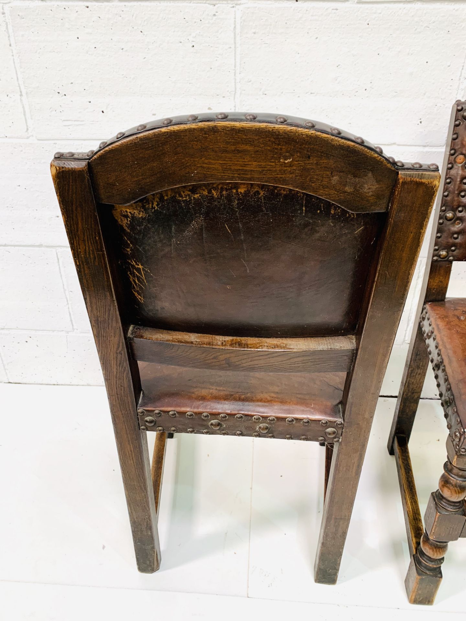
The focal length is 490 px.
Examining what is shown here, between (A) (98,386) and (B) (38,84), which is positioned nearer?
(B) (38,84)

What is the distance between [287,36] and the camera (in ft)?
3.61

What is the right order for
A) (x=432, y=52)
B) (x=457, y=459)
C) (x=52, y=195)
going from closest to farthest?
(x=457, y=459) → (x=432, y=52) → (x=52, y=195)

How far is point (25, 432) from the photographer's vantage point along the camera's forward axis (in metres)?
1.61

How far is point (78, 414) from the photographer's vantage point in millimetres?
1684

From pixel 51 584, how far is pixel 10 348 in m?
0.82

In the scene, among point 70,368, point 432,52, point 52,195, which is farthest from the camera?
point 70,368

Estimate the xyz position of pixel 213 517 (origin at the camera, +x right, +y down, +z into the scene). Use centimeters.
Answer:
(-5, 57, 135)

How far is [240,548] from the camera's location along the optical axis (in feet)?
4.17

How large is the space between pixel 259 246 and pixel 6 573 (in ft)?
3.61

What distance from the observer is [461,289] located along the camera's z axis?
1.48m

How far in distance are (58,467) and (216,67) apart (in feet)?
3.93

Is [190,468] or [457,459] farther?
[190,468]

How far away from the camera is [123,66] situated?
1157 mm

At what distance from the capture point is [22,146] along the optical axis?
1293 mm

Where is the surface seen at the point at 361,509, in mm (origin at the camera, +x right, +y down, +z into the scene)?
(358, 553, 1374)

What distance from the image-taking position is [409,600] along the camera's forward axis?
3.84 feet

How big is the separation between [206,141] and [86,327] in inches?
47.0

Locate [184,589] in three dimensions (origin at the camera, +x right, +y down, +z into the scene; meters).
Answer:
(-0.12, 0.67, 1.19)

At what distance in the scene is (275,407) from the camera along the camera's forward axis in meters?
0.93

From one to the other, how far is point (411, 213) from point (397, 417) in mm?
968

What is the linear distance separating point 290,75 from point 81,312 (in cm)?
95

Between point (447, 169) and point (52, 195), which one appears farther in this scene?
point (52, 195)
